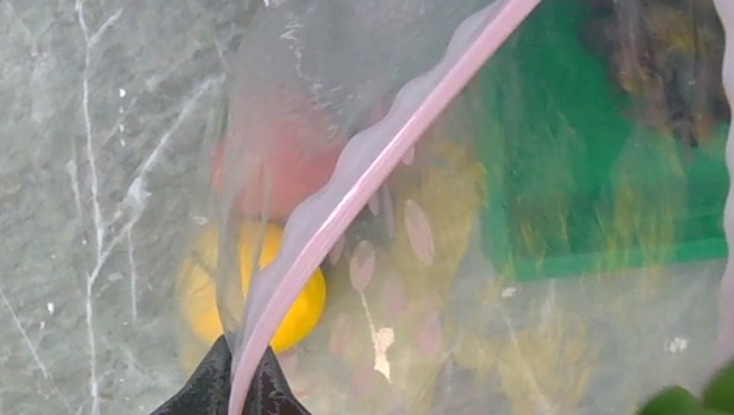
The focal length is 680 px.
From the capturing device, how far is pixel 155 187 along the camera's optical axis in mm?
408

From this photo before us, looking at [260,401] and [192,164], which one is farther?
[192,164]

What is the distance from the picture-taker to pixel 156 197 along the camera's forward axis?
40.8 centimetres

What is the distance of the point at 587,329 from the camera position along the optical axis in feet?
1.39

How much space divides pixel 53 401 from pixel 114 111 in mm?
194

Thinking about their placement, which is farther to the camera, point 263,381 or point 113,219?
point 113,219

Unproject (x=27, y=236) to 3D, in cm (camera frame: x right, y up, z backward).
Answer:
(-21.7, -1.7, -40.5)

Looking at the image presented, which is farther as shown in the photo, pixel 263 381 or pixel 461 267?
pixel 461 267

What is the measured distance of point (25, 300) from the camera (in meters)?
0.41

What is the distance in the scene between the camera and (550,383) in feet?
1.39

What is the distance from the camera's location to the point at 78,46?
0.40 metres

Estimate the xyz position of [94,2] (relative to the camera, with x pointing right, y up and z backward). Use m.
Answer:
(-0.165, 0.124, -0.400)

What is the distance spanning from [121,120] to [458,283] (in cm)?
22.9

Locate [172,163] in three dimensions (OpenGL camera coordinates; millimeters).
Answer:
(-120, 28, -407)

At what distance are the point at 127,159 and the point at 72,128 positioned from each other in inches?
1.55

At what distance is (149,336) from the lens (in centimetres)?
41.2

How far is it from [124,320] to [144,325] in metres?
0.01

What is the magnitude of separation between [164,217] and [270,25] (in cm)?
13.1

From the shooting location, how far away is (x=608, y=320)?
1.392 feet

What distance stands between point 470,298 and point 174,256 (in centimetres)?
18.5

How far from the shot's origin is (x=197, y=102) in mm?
407
